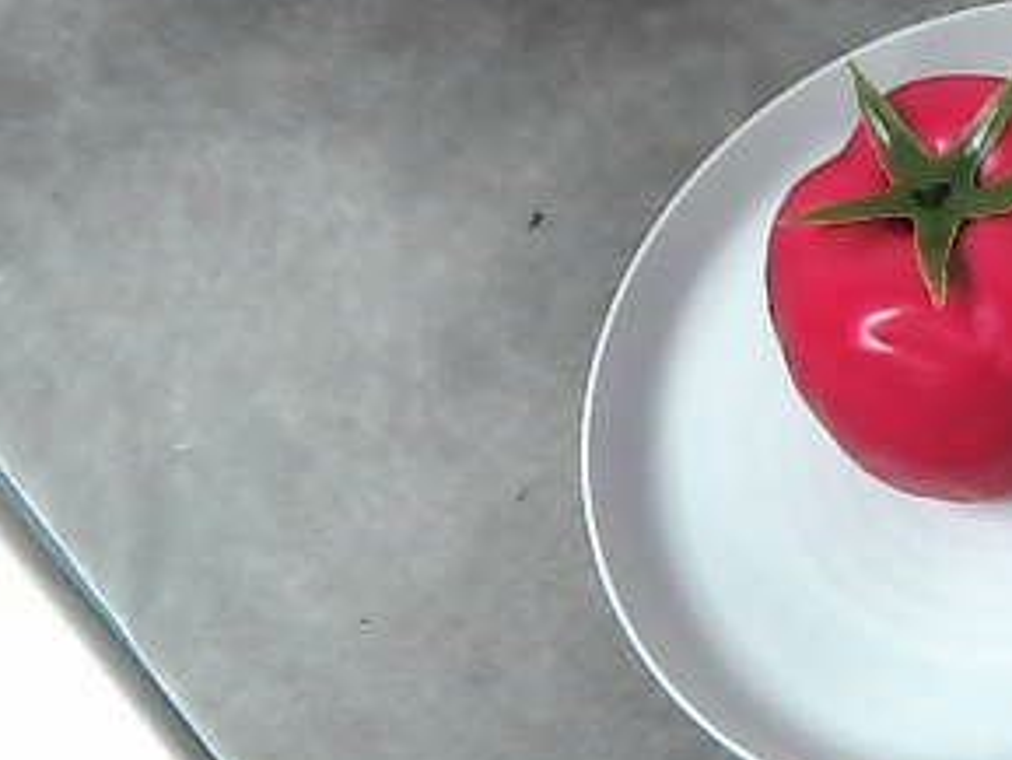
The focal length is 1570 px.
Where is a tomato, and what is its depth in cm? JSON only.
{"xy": [968, 267], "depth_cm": 28.5}
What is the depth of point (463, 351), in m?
0.41
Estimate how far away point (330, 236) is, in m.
0.43
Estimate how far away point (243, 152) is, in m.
0.46
